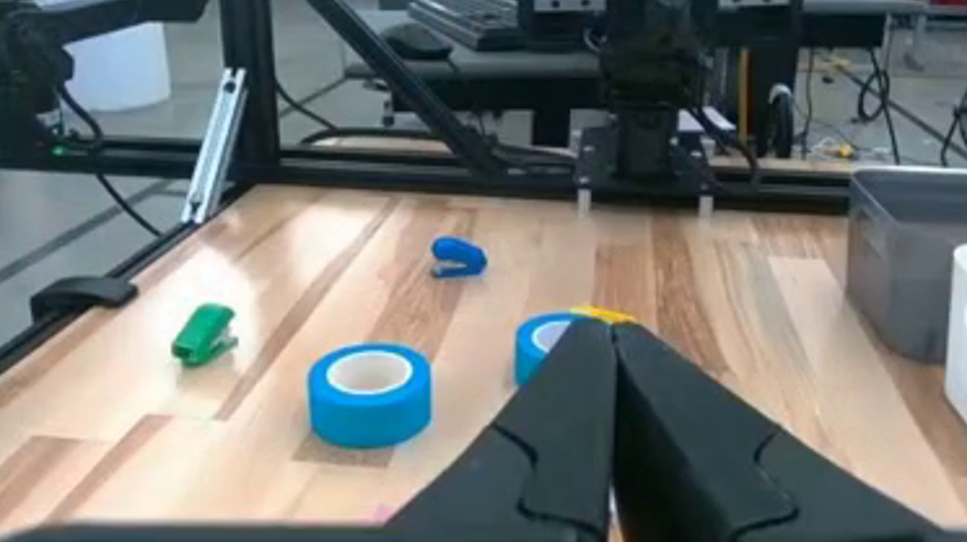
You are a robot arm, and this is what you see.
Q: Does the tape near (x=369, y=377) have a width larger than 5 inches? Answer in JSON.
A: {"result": false}
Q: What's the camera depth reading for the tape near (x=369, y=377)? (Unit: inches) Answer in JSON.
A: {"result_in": 17.1}
